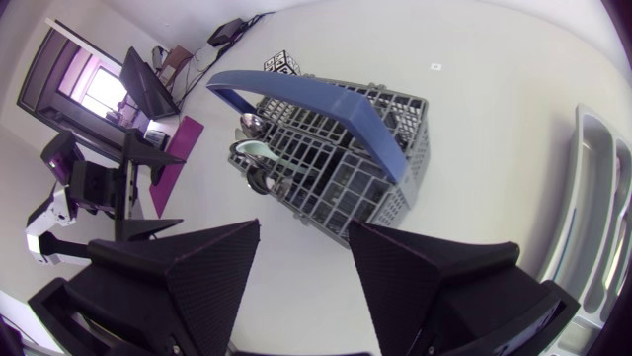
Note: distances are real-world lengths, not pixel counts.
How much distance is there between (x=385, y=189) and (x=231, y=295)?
139 mm

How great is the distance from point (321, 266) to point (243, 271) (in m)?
0.233

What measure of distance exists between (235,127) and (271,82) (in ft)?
1.451

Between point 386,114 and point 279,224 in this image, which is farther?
point 279,224

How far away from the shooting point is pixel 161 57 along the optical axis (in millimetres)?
1019

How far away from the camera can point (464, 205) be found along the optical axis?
8.82 inches

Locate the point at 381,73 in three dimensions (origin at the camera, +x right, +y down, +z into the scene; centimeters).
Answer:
(13.4, -16.7, 36.4)

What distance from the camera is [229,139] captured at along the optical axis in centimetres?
53.8

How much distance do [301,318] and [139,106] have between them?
142.6 cm

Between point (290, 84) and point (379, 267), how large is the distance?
0.354 ft

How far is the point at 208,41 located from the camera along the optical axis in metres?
0.967

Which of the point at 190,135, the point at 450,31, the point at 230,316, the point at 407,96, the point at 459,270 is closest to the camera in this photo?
the point at 459,270

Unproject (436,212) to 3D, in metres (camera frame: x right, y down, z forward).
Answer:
(0.161, 0.056, 0.241)

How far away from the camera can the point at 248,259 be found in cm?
9.5

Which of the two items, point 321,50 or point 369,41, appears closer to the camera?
point 369,41

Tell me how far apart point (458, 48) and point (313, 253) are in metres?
0.425

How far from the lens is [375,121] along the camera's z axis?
4.65 inches

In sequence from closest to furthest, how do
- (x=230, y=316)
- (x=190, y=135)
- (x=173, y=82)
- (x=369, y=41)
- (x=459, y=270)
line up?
(x=459, y=270) → (x=230, y=316) → (x=369, y=41) → (x=190, y=135) → (x=173, y=82)

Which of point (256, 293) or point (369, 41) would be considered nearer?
point (256, 293)

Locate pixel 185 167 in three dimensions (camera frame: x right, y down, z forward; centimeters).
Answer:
(-38.0, 0.3, 62.9)

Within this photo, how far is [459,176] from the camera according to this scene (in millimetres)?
239

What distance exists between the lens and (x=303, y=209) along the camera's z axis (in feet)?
0.679

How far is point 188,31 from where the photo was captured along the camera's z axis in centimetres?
130.2
